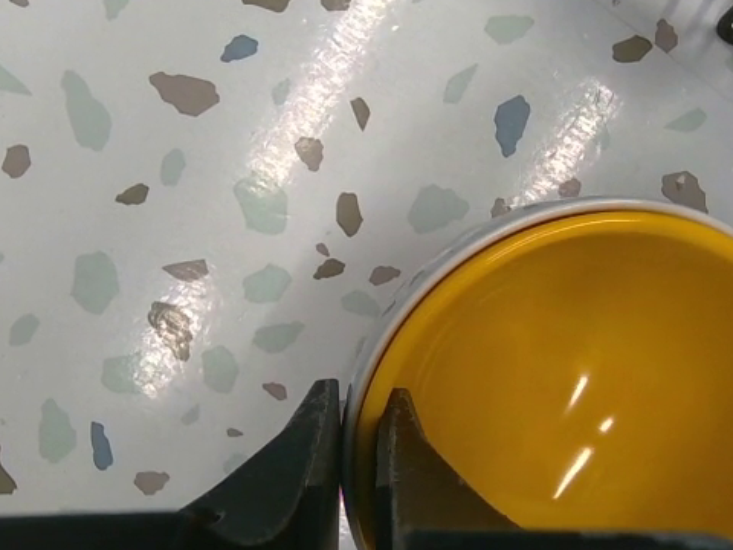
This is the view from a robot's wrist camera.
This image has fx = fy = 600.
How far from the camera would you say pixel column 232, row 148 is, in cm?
~19.1 cm.
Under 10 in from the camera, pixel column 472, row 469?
Yes.
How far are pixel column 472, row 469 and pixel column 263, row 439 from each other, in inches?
~2.9 in.
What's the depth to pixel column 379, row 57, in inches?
~7.5 in.
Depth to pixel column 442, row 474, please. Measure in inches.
~3.5 in.
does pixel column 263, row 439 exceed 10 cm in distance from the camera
Yes.
